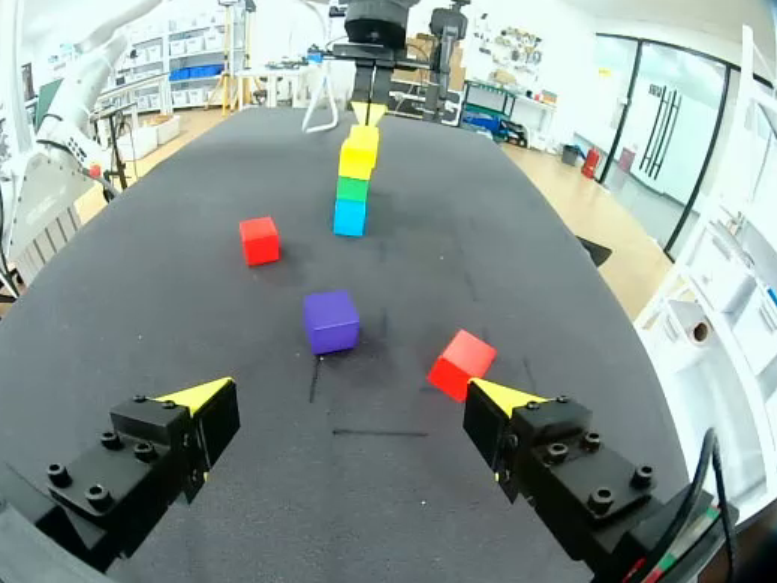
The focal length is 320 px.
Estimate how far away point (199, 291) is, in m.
0.238
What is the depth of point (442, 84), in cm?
214.4
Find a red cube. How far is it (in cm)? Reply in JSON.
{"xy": [467, 357], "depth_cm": 18.3}
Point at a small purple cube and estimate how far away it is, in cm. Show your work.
Location: (331, 319)
Edge pixels: (327, 293), (335, 351)
Apparent span = sqrt((335 - 327)^2 + (351 - 293)^2) = 59 px
Actual span: about 3.9 cm
Depth = focal length * actual span / apparent span = 320 * 3.9 / 59 = 21.2 cm
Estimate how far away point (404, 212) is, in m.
0.370
